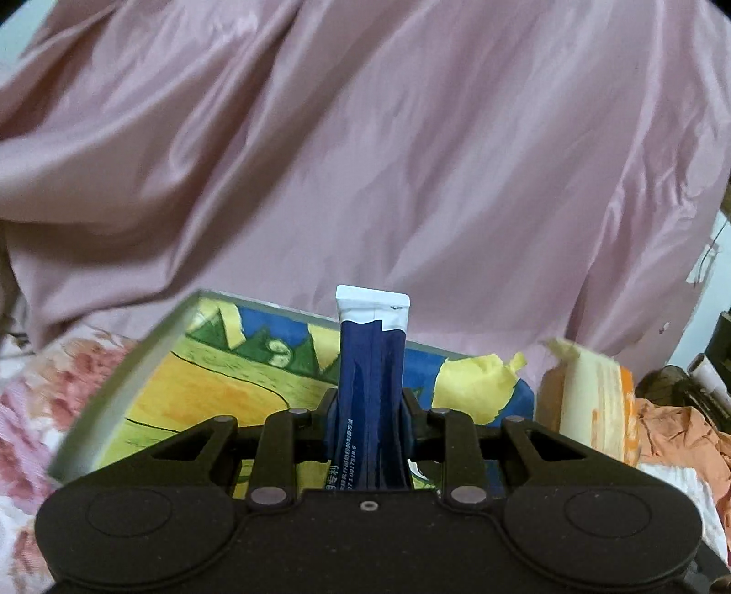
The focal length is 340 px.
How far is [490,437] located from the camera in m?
0.09

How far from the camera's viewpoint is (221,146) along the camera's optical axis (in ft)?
0.90

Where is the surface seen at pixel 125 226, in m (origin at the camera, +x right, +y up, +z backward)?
(-0.232, 0.084, -0.257)

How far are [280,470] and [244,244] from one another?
0.38 m

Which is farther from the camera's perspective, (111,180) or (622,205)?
(622,205)

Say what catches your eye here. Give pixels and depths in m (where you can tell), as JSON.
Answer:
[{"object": "large pink cloth", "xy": [366, 160], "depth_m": 0.384}, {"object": "colourful painted board", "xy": [183, 389], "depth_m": 0.231}, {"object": "orange crumpled cloth", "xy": [676, 430]}, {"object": "slim dark blue snack packet", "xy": [371, 366]}]

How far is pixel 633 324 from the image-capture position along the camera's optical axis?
1.539 ft

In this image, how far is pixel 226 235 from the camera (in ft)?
1.24

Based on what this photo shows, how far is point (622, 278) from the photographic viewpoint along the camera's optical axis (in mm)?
451

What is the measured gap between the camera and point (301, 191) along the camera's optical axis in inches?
15.51

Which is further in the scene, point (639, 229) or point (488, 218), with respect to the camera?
point (639, 229)

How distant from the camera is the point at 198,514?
1.95 inches

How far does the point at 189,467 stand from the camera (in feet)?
0.21

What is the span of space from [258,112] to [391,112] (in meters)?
0.18

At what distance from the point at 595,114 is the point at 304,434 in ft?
1.57

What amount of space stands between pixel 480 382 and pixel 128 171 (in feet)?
1.30

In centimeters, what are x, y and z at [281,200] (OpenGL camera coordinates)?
(-10.8, 14.2, -39.5)
